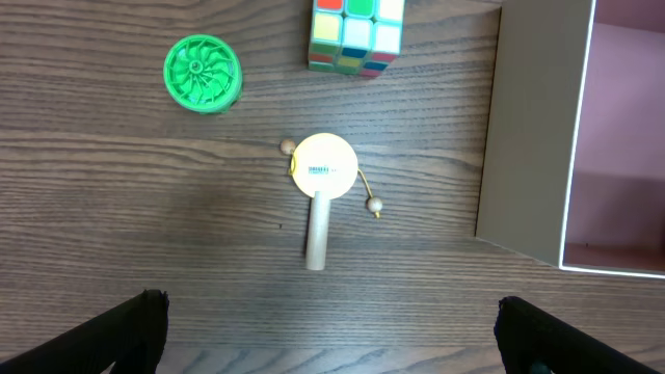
(1) Someone told to hand over the right one of the green toy and the coloured puzzle cube at <356, 25>, as seen in this photo, gives the green toy. Was that wrong?
Solution: Yes.
(2) Viewing the camera frame through a mirror by mistake, on which side of the gripper would the green toy seem to be, right or left?
Solution: Right.
